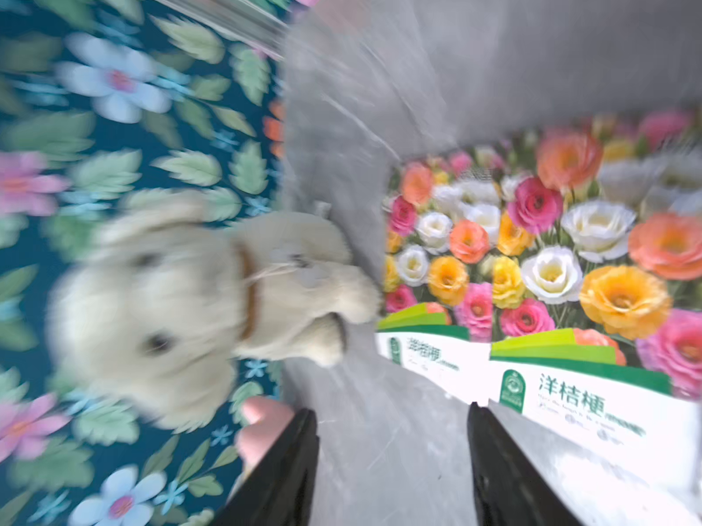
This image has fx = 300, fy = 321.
tool tip to the white fluffy plush toy at (x=182, y=296) along axis (mm) ... 94
the white fluffy plush toy at (x=182, y=296) horizontal offset from tool tip (mm; count right as positive) ... -131
